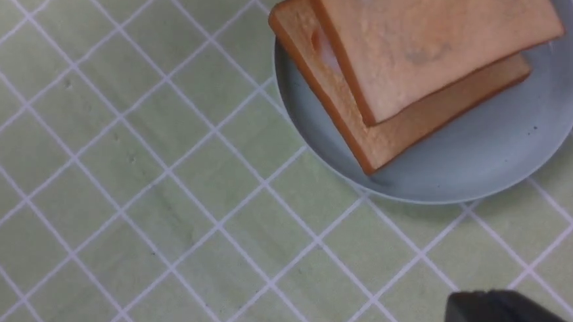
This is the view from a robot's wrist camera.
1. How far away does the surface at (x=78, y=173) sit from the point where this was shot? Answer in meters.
0.374 m
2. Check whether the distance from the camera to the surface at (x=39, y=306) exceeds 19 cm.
yes
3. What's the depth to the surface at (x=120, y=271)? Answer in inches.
14.1 in
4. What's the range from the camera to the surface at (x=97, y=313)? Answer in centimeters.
35.2 cm
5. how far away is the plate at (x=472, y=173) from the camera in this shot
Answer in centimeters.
37.1 cm
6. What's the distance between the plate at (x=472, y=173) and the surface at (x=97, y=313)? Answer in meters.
0.243 m
